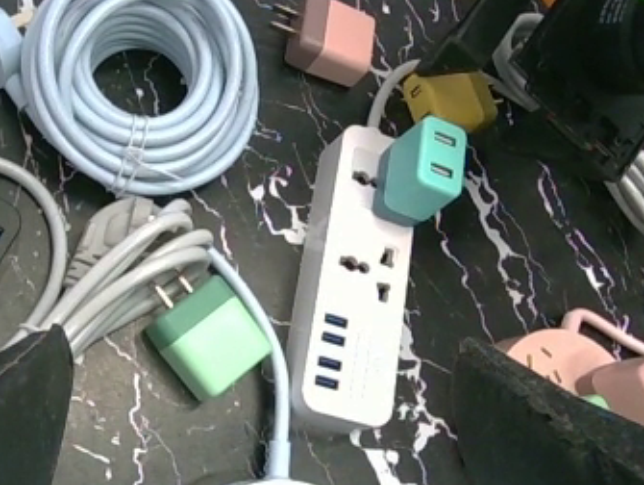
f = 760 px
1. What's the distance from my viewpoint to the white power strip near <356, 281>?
382 millimeters
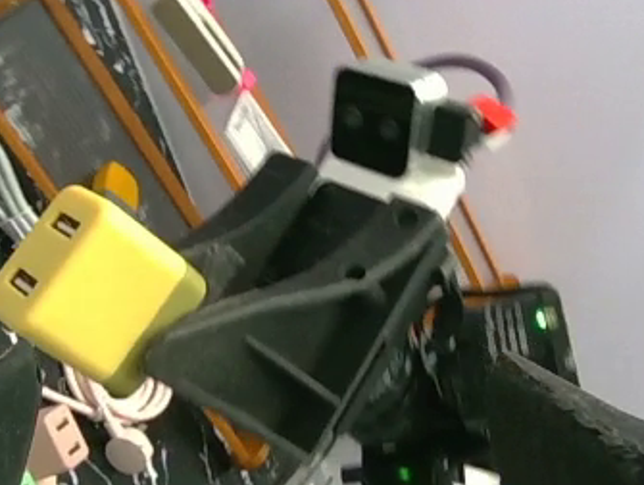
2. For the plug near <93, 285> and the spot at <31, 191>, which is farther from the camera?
The spot at <31, 191>
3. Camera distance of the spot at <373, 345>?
258 millimeters
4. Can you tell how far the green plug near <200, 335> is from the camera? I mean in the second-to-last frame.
341 millimeters
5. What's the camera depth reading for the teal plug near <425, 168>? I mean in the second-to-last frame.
364 millimeters
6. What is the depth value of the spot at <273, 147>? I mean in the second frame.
728 millimeters
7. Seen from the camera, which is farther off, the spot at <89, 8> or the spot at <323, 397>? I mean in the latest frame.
The spot at <89, 8>
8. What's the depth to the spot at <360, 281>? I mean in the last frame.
246 millimeters
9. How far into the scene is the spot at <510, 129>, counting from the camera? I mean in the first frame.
466 millimeters
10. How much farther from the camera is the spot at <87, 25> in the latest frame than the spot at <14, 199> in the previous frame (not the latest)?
448 millimeters
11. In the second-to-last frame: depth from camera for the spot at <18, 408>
116 millimeters
